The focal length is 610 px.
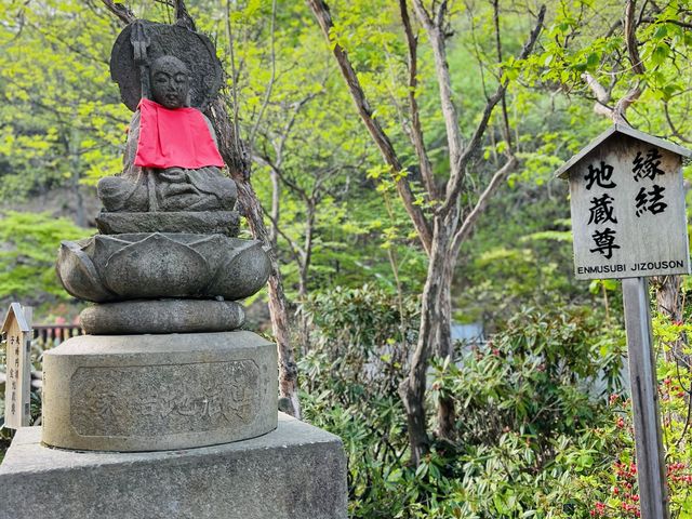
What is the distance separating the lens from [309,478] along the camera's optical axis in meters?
2.90

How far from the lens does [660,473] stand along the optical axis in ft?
9.90

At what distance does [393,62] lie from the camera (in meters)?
7.54

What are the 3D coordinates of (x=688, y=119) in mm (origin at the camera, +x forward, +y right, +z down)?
(6996, 3896, -1594)

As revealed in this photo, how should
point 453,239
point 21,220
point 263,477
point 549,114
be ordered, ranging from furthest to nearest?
1. point 21,220
2. point 549,114
3. point 453,239
4. point 263,477

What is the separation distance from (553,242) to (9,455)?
15.3 meters

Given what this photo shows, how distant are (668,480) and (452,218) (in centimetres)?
353

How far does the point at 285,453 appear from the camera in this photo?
287 cm

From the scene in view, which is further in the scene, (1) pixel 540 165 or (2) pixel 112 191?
(1) pixel 540 165

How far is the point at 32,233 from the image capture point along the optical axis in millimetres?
14383

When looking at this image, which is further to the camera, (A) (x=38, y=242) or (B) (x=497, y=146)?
(A) (x=38, y=242)

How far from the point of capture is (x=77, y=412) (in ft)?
9.23

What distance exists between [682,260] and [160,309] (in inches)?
99.8

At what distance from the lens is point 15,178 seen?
2062 centimetres

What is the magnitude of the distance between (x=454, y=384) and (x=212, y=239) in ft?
10.8

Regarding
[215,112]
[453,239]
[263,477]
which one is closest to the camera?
[263,477]

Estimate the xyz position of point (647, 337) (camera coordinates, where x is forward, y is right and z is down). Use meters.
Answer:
(3.08, 1.51, 0.39)

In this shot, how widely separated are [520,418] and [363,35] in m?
4.27

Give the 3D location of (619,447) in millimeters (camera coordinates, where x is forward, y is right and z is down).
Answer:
(4512, 2005, 1377)

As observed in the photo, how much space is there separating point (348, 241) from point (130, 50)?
1077 cm

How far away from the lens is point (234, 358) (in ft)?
9.68

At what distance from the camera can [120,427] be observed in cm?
276

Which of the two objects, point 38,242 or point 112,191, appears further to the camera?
point 38,242
